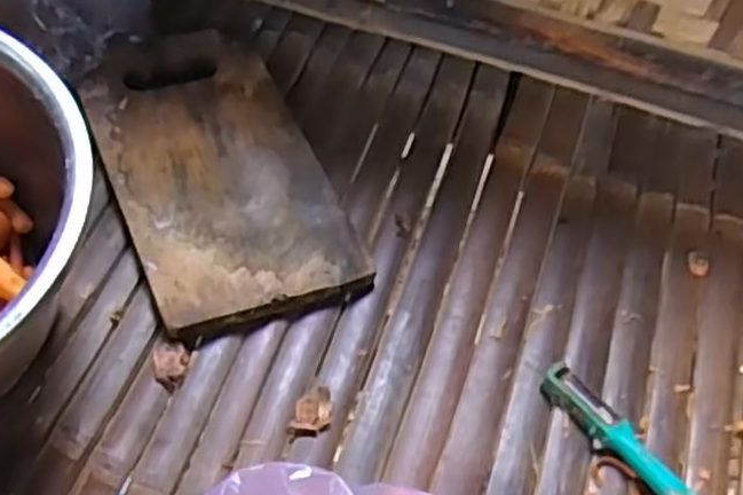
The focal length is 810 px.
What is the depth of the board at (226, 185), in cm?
62.2
